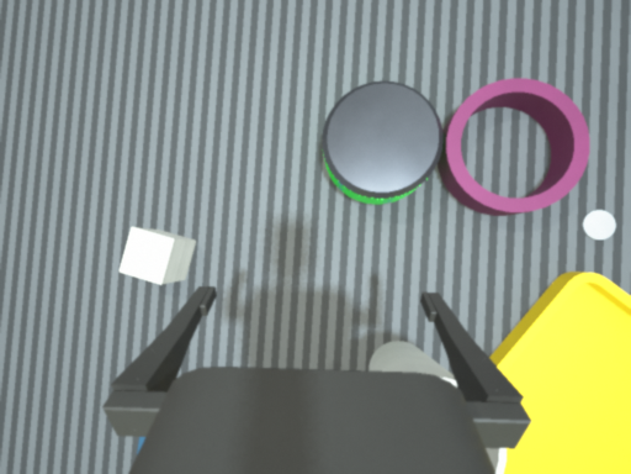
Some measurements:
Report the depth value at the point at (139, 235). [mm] 228 mm
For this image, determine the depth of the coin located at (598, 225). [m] 0.229 m
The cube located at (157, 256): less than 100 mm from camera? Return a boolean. False
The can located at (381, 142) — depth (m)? 0.213 m
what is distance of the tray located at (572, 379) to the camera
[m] 0.225 m
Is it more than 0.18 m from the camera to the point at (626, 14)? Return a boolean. True
